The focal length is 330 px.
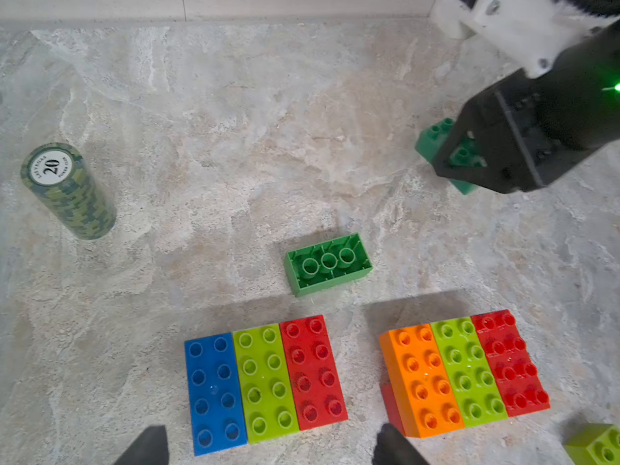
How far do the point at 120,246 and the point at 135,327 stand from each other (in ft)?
0.22

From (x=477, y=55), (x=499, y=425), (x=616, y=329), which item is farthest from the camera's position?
(x=477, y=55)

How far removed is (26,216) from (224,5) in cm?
32.2

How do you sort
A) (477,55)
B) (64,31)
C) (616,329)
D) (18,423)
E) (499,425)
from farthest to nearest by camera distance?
(477,55)
(64,31)
(616,329)
(499,425)
(18,423)

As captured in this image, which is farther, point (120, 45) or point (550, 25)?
point (120, 45)

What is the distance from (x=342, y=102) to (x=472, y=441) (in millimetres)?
308

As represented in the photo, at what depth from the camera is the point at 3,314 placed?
0.22 m

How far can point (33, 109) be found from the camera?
0.29m

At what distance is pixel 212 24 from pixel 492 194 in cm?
35.3

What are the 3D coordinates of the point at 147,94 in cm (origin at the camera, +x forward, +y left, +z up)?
(32.7, 16.8, 13.2)

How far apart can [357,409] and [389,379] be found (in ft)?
0.11

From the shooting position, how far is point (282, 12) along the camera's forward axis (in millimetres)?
434

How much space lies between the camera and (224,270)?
0.26m

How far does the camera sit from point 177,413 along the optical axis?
0.21 metres

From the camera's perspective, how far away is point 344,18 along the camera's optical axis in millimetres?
440

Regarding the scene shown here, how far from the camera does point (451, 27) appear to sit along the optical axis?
228mm

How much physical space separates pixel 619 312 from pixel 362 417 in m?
0.25

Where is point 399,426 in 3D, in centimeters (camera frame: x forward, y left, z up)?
(23.0, -6.0, -12.5)

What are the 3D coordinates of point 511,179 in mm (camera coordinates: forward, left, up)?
(235, -129, 32)

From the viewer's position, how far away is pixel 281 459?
0.706 feet

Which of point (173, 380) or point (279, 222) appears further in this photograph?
point (279, 222)

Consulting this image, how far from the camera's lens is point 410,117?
37.6 cm

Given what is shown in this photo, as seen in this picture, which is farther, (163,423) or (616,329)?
(616,329)
